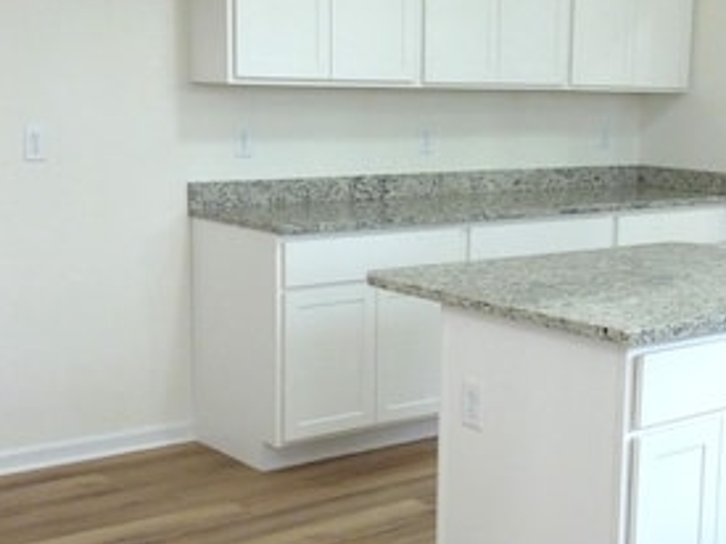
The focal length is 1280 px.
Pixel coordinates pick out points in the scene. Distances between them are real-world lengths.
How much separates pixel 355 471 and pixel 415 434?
18.8 inches

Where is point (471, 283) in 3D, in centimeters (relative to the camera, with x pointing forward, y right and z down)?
(303, 26, 3)

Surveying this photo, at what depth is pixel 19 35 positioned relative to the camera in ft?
14.2

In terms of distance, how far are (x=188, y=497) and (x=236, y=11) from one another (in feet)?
5.30

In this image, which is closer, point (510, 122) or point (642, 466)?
point (642, 466)

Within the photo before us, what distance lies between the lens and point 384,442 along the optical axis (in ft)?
15.9

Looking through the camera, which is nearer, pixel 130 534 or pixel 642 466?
pixel 642 466

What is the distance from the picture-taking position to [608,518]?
2648mm

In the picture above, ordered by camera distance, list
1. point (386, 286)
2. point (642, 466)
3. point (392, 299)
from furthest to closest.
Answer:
point (392, 299) > point (386, 286) > point (642, 466)

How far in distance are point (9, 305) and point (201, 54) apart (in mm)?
1075

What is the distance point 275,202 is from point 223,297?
1.60 feet

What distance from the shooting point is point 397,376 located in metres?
4.66

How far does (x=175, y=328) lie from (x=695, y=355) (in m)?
2.50

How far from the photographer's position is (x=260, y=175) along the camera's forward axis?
4.90 meters

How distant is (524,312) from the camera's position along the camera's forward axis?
8.97 feet

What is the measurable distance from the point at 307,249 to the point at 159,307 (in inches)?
27.3

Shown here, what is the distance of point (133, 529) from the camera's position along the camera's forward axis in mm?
3951

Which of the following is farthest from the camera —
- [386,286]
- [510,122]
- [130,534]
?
[510,122]

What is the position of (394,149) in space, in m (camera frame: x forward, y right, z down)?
(5.25, 0.13, -0.50)

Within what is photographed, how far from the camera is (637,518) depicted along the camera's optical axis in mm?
2653

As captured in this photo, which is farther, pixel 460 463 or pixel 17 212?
pixel 17 212

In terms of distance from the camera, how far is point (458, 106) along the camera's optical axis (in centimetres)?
541

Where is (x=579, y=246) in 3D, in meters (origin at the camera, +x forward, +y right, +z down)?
(5.09, 0.87, -0.10)
